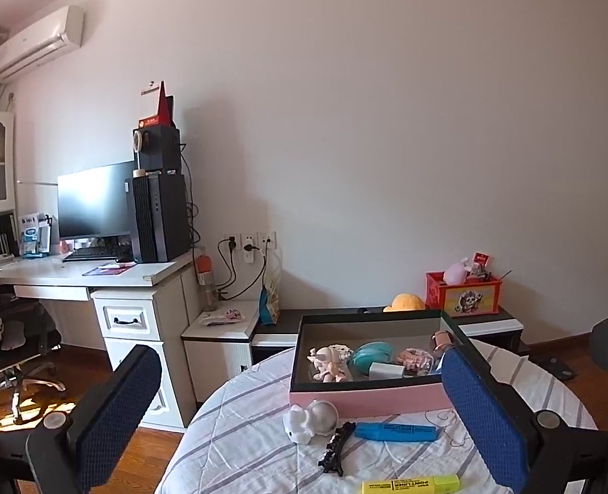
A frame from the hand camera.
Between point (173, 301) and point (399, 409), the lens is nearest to point (399, 409).
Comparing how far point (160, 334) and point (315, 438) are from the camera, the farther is point (160, 334).
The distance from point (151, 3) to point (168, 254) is 149.4 cm.
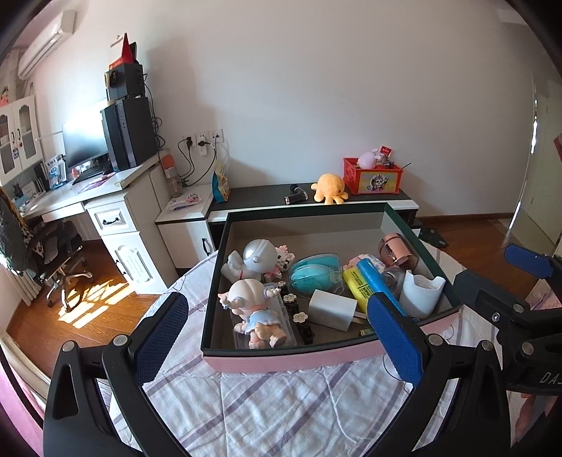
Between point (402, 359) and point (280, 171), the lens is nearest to point (402, 359).
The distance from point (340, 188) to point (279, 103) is 60.0 cm.
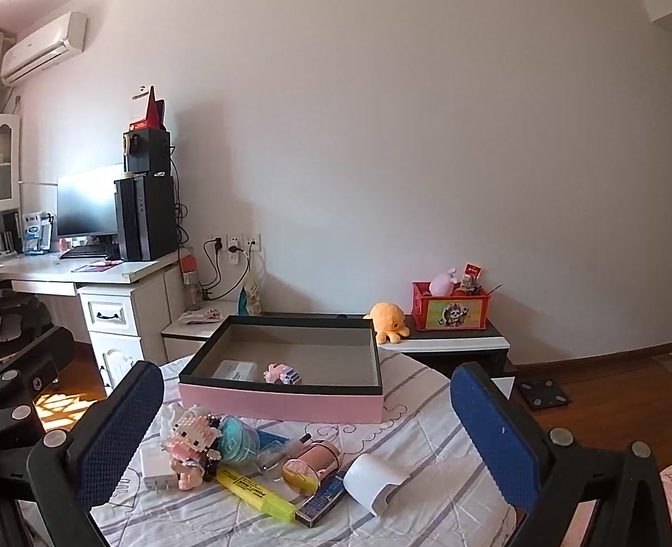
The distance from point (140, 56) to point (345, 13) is 114.5 cm.
